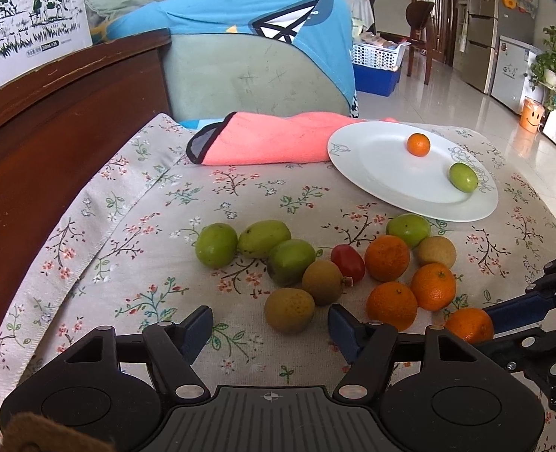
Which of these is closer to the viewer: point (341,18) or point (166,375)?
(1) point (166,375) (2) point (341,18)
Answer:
(1)
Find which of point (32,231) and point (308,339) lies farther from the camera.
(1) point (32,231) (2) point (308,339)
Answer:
(1)
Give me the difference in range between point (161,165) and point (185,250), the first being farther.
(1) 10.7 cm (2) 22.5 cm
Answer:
(1)
